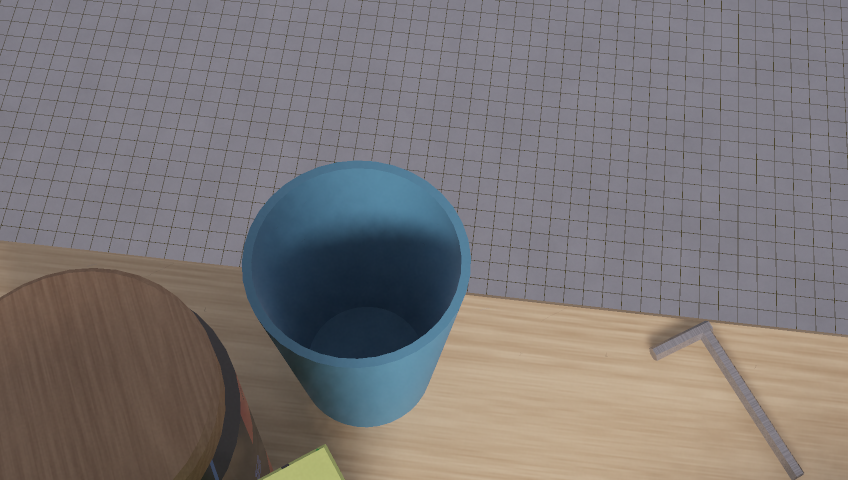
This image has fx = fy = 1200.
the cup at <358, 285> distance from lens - 18.0 inches.
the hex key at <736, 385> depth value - 18.1 inches.
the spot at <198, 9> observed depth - 61.2 inches.
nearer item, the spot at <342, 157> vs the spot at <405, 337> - The spot at <405, 337>.
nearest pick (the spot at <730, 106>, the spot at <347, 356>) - The spot at <347, 356>.
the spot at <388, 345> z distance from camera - 18.3 inches.
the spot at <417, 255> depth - 16.8 inches.
